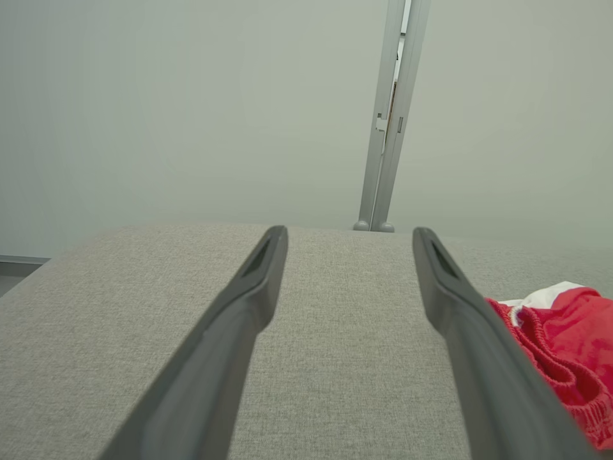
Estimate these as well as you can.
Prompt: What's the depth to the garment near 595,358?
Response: roughly 0.216 m

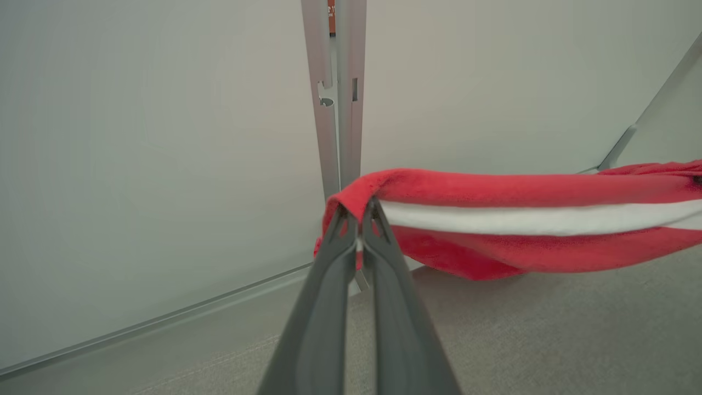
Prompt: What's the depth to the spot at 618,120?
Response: roughly 0.632 m

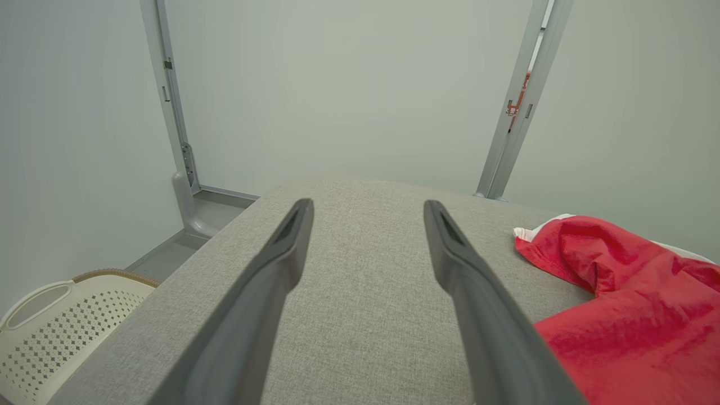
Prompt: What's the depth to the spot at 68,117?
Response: roughly 0.457 m

